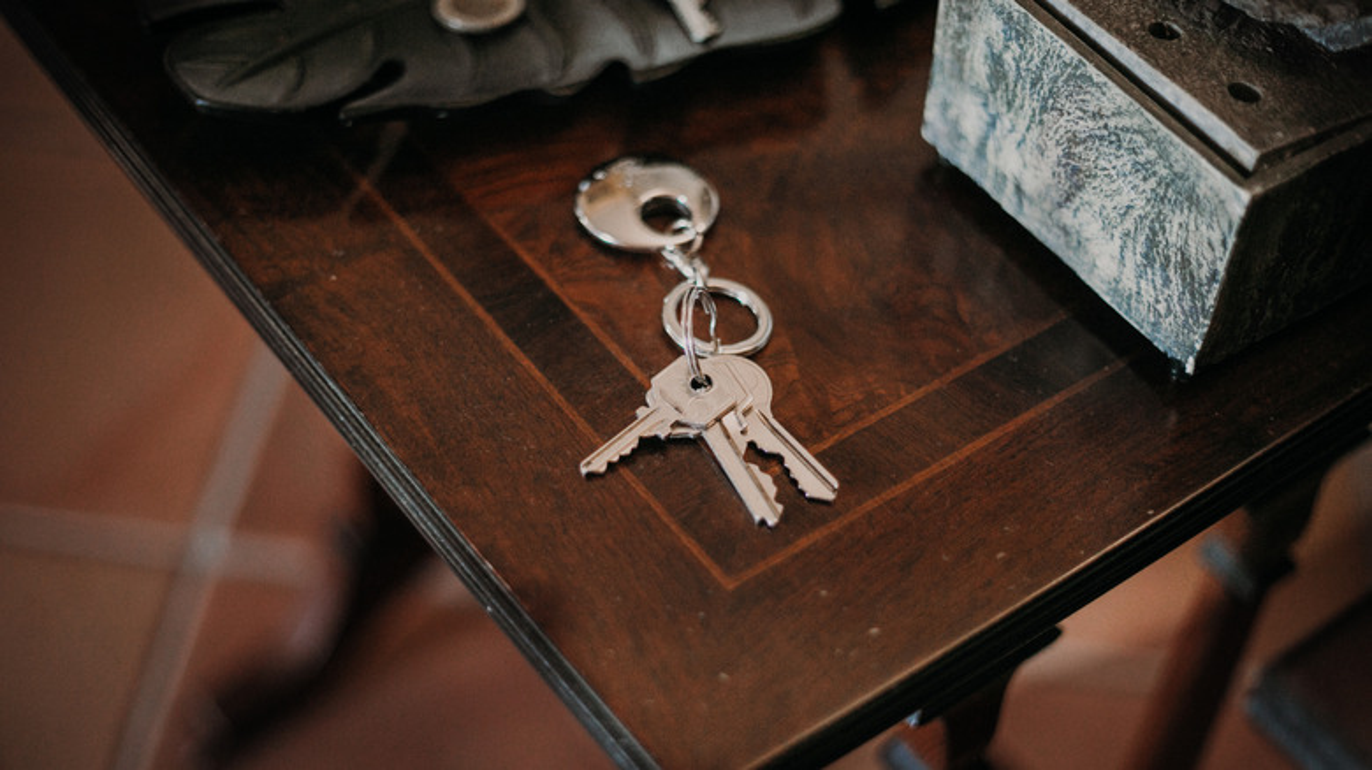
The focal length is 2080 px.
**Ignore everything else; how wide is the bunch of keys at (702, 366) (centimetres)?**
My estimate is 6.4 cm.

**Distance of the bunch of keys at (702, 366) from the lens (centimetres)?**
55.3 cm.

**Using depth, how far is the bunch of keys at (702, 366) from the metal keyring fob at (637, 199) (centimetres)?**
I'd say 6.8 cm.

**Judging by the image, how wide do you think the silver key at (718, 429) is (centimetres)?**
About 2.1 cm, judging by the image.

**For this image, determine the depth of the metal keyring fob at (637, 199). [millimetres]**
597 mm or so.

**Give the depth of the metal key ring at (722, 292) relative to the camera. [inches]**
I'd say 22.6 in.

